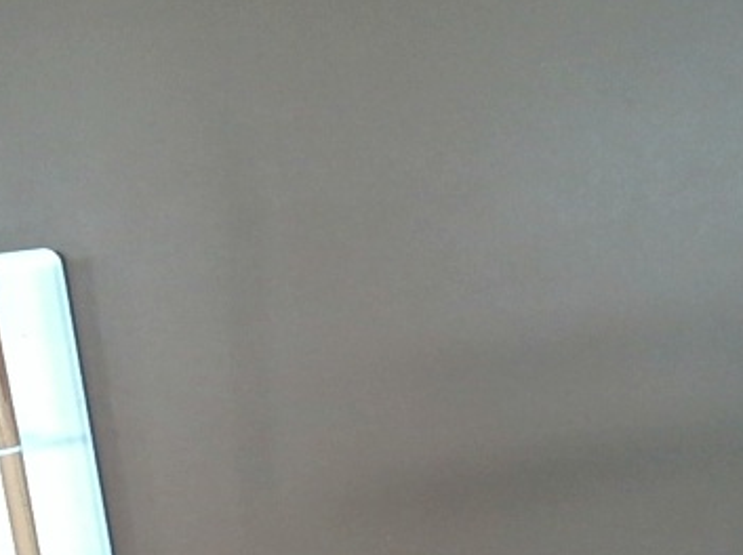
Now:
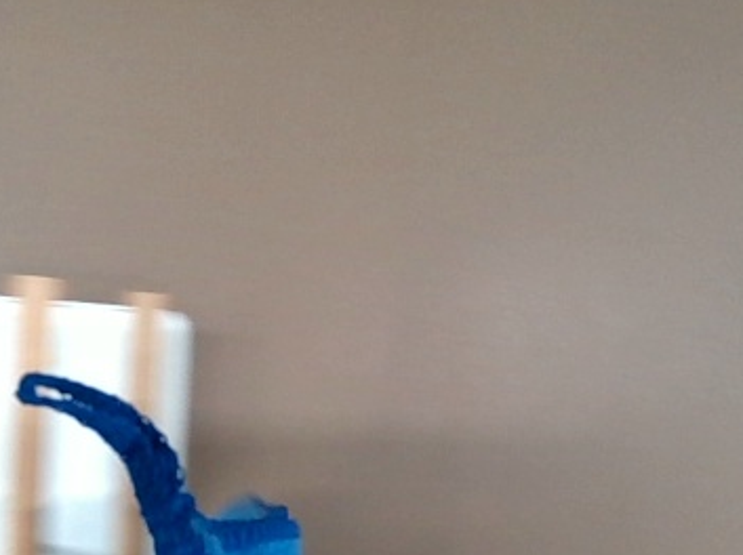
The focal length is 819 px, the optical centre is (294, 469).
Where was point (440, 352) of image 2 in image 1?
[272, 236]
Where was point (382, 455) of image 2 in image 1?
[238, 327]
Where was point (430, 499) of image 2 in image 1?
[287, 356]
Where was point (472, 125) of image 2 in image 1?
[263, 41]
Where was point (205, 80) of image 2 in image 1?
[39, 67]
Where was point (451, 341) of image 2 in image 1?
[279, 225]
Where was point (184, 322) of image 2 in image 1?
[53, 257]
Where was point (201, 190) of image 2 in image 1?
[53, 152]
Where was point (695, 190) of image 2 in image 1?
[492, 41]
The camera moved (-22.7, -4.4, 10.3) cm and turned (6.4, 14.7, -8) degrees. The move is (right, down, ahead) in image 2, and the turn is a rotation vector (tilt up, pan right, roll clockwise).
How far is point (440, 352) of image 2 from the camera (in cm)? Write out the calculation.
In image 1: (272, 236)
Lens distortion: small
Without the rotation = (272, 236) rotated by (-6.4, -14.7, 8) degrees = (87, 310)
Shift in x = 87 - 440 = -353 px
Pixels from centre = 87 - 294 = -207 px
Depth = (focal length * move right - pixels from centre * move ahead) / shift = (819 * (-22.7) - (-207) * 10.3) / (-353) = (-18591.3 - (-2132.1)) / (-353) = -16459.2 / (-353) = 46.6 cm
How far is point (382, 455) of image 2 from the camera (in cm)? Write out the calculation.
In image 1: (238, 327)
Lens distortion: small
Without the rotation = (238, 327) rotated by (-6.4, -14.7, 8) degrees = (36, 394)
Shift in x = 36 - 382 = -346 px
Pixels from centre = 36 - 294 = -258 px
Depth = (focal length * move right - pixels from centre * move ahead) / shift = (819 * (-22.7) - (-258) * 10.3) / (-346) = (-18591.3 - (-2657.4)) / (-346) = -15933.9 / (-346) = 46.1 cm
